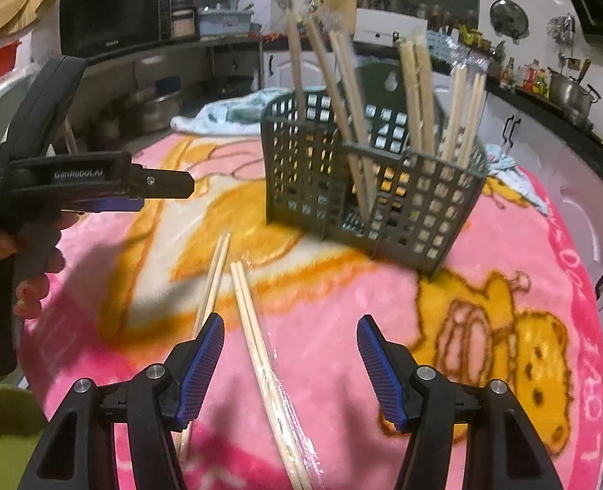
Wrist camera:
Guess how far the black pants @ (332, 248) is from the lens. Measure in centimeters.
black pants not visible
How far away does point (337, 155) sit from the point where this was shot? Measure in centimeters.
19.2 cm
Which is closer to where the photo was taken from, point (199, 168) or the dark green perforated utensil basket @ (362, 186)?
the dark green perforated utensil basket @ (362, 186)
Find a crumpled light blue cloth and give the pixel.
(228, 112)
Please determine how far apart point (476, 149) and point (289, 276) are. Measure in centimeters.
19.3 cm
